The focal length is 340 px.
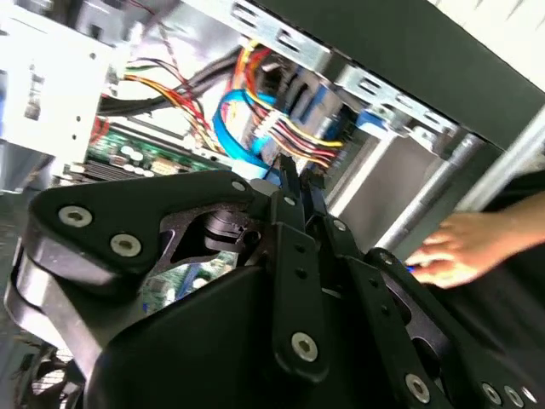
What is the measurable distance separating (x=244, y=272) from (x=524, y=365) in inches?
28.32

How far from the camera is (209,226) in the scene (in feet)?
0.355

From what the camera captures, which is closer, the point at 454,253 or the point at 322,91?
the point at 322,91

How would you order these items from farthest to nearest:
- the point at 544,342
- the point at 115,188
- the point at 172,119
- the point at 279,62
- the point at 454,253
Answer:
the point at 544,342, the point at 454,253, the point at 172,119, the point at 279,62, the point at 115,188

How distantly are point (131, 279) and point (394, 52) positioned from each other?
0.152m

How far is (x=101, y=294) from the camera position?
0.221ft

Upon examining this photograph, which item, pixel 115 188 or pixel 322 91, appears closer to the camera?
pixel 115 188

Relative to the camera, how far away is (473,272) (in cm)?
46.2

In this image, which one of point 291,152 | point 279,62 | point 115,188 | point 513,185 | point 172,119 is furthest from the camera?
point 513,185

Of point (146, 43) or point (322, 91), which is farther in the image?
point (146, 43)

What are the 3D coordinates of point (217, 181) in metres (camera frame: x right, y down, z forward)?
(-0.017, -0.007, 0.107)

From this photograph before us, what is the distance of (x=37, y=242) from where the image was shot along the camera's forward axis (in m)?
0.064

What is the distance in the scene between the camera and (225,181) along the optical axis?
0.109 metres

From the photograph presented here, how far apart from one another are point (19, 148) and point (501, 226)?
0.547 metres

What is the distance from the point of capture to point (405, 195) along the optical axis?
0.250 metres

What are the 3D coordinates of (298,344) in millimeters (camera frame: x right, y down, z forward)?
(5, 27, 64)

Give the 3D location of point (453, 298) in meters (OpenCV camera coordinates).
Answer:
(0.385, 0.202, 0.706)

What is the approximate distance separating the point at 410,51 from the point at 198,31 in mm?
195

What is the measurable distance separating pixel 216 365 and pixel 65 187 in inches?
1.98

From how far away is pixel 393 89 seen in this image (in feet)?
0.566

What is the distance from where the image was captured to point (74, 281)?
0.219 ft

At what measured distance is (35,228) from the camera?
2.51 inches

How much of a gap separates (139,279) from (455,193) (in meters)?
0.209
